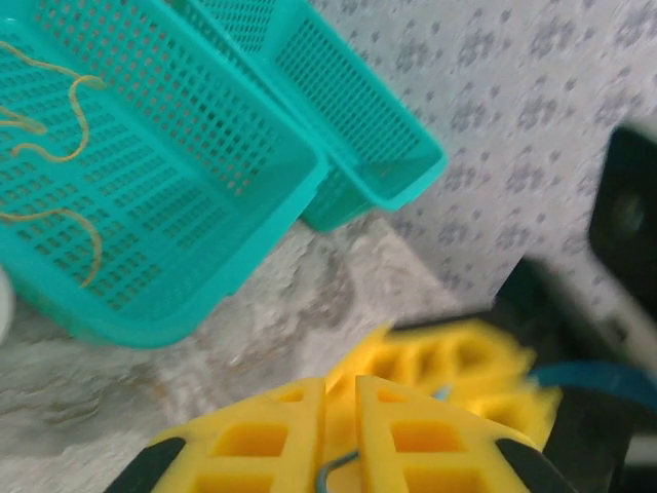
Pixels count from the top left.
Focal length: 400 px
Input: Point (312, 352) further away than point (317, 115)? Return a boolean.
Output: False
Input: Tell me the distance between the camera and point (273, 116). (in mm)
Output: 367mm.
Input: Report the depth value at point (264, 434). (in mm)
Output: 71mm.
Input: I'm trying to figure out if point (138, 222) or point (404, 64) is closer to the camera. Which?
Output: Point (138, 222).
